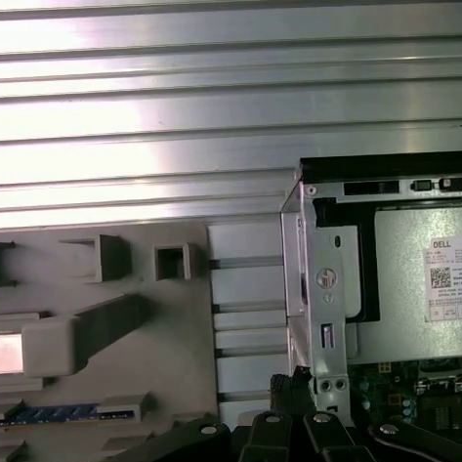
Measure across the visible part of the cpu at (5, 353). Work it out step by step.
Physical span ≈ 3.4 cm
Opposite edges: (5, 333), (5, 373)
Apparent span = 373 - 333 = 40 px
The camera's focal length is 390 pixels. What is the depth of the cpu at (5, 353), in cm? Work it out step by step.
Distance from the camera = focal length × physical span / apparent span = 390 × 3.4 / 40 = 33.1 cm
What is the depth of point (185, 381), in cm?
34.2
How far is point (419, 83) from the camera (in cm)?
36.0
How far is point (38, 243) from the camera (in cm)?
34.3
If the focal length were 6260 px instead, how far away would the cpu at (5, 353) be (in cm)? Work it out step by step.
Distance from the camera = focal length × physical span / apparent span = 6260 × 3.4 / 40 = 532.1 cm
